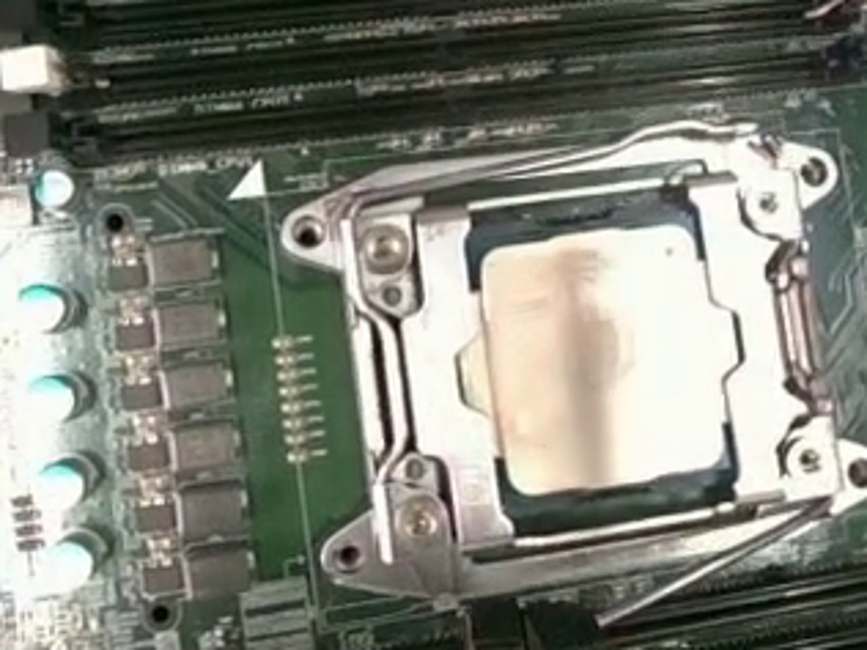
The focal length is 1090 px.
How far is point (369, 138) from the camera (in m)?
0.193
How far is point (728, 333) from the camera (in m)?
0.192
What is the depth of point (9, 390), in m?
0.181
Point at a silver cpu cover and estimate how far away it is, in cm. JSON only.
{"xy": [585, 322], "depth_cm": 18.7}
